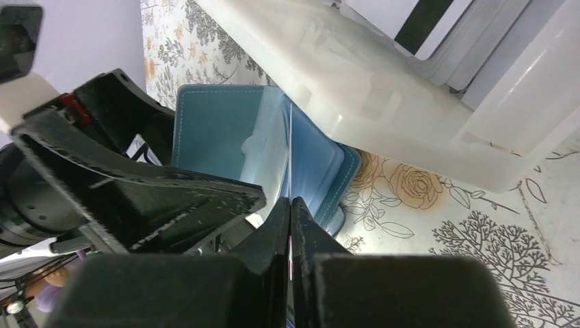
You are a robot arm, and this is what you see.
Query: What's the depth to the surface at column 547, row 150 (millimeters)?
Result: 88 mm
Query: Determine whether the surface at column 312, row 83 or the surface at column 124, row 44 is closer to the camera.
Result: the surface at column 312, row 83
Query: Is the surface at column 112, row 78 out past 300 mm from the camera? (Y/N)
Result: N
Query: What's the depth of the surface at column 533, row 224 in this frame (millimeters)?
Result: 117 mm
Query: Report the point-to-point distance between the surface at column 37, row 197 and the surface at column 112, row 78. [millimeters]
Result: 95 mm
